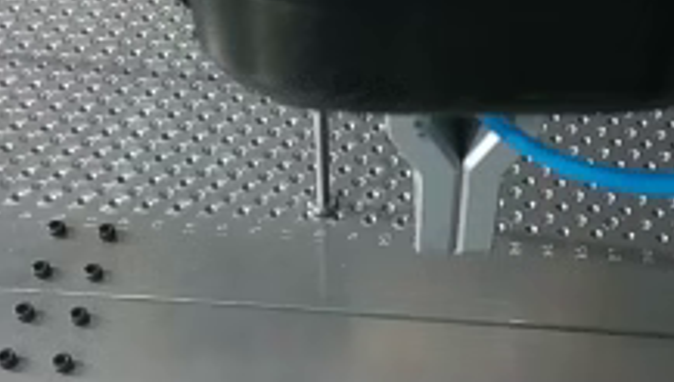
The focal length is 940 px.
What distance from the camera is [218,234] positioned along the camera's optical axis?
57.8 cm

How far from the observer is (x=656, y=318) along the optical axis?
1.755 feet

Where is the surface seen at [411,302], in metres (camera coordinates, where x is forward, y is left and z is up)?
(0.544, -0.043, -0.064)

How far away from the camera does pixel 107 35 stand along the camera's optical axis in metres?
0.701

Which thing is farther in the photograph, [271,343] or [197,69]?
[197,69]

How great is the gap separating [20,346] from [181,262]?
9.8 centimetres

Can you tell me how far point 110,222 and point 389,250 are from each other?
17.2 cm

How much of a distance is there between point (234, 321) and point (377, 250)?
9.6 centimetres

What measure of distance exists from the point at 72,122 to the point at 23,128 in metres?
0.032

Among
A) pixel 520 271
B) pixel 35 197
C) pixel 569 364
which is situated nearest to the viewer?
pixel 569 364

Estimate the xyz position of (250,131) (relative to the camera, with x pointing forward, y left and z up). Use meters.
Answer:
(0.636, 0.058, 0.040)

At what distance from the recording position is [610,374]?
0.512m

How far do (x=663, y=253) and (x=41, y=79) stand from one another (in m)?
0.433

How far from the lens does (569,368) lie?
20.27 inches

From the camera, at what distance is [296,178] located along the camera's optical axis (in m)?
0.609

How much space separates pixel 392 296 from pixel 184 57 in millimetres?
253

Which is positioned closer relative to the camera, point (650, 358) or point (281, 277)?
point (650, 358)

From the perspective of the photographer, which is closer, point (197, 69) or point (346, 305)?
point (346, 305)

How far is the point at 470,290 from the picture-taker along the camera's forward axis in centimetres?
55.0

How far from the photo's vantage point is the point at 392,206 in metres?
0.592

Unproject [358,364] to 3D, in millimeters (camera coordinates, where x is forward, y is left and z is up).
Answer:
(518, -12, -95)

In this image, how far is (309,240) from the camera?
57.5 cm

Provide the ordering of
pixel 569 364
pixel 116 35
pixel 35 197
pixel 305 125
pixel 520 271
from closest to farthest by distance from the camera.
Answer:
pixel 569 364
pixel 520 271
pixel 35 197
pixel 305 125
pixel 116 35
